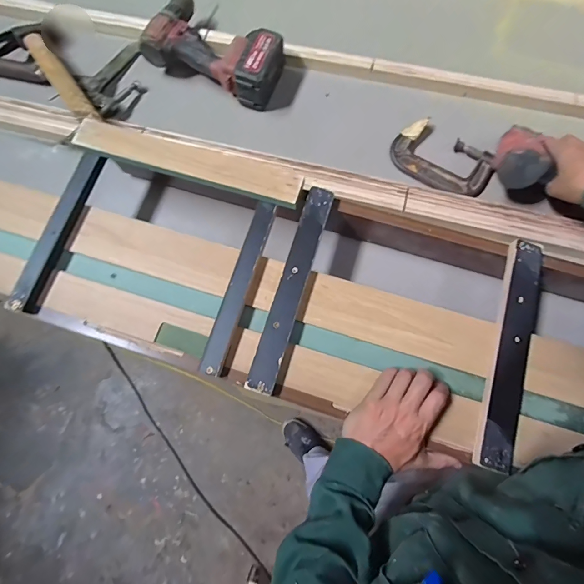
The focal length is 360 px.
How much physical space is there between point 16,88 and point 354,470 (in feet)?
2.840

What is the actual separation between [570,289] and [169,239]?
0.591 m

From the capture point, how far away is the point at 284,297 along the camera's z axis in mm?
479

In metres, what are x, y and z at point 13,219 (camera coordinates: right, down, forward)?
(-0.413, -0.108, 0.534)

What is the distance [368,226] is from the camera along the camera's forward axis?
20.99 inches

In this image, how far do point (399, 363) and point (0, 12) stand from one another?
1017 millimetres

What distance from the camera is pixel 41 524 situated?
1.196 m

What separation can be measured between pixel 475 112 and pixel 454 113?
0.114 ft

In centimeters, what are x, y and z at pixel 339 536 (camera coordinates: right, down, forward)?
(4.6, 24.1, 35.5)

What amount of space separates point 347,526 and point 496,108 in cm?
71.2

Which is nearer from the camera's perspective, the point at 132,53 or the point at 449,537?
the point at 449,537

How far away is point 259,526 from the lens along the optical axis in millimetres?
1189

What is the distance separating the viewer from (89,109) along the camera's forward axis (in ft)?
1.972

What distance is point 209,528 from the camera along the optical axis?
119.5cm

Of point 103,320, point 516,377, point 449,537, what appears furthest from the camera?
point 103,320

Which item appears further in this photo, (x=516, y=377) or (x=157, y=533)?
(x=157, y=533)

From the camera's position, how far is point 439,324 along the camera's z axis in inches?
18.55

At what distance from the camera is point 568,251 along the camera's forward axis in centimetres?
55.9

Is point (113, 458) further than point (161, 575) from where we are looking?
Yes

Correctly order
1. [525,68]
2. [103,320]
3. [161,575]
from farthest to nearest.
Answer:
[161,575]
[525,68]
[103,320]

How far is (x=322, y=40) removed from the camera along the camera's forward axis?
0.745 metres

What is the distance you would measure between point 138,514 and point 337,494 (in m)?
1.116

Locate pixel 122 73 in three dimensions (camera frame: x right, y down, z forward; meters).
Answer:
(-0.320, -0.413, 0.680)
